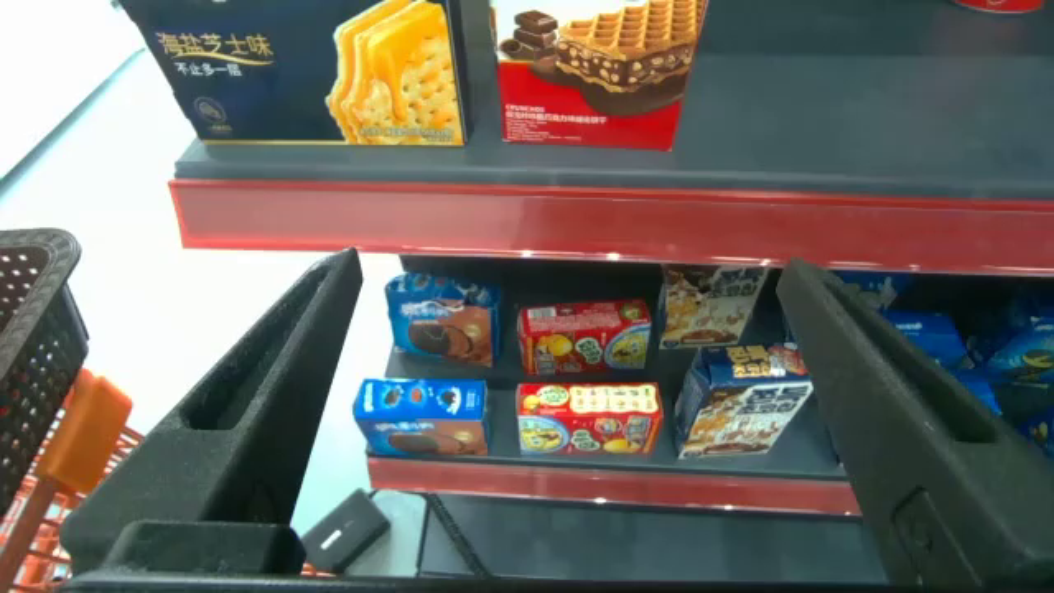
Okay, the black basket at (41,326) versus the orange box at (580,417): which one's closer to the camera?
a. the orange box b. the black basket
b. the black basket
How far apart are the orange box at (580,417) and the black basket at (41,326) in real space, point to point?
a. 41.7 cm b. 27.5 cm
a. 41.7 cm
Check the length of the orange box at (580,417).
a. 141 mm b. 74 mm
a. 141 mm
